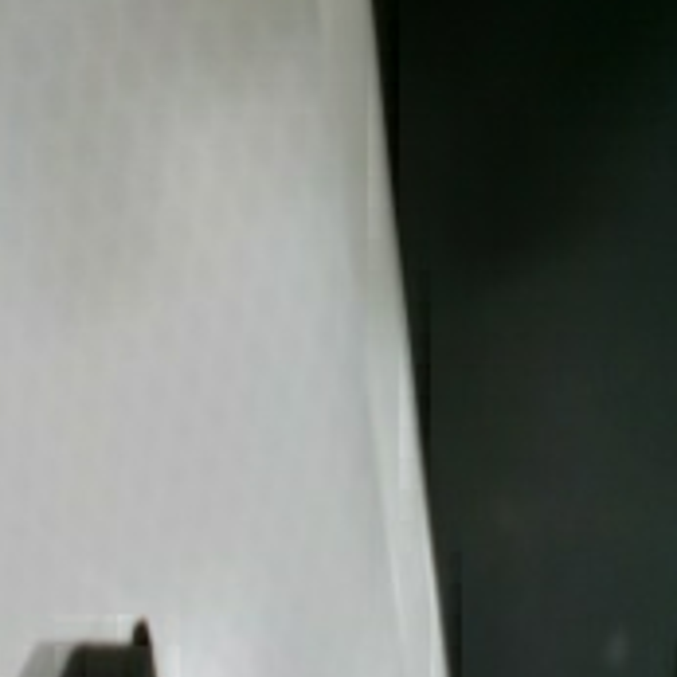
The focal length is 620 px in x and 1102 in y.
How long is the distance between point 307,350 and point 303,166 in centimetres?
2.1

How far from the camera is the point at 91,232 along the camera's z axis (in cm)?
12.0

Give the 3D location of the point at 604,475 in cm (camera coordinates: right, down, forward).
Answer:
(5.6, 1.6, 12.6)

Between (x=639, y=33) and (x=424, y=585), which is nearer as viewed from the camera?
(x=639, y=33)

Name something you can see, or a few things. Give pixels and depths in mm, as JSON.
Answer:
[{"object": "panel", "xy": [146, 318], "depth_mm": 123}]

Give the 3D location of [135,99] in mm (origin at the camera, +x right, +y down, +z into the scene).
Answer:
(-37, -24, 115)

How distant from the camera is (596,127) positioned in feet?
0.37

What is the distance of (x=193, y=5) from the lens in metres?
0.11

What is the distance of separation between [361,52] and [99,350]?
0.199ft

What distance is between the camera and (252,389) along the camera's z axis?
0.409ft

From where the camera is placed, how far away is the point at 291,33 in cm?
11.1

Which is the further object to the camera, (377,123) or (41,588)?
(41,588)

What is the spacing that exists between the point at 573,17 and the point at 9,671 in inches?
5.49

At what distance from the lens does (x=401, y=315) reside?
0.396 feet

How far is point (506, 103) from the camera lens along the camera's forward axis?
11.2cm

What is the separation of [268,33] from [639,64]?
6.7 centimetres

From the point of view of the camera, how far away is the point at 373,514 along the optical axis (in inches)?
5.08

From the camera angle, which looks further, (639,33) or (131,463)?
(131,463)
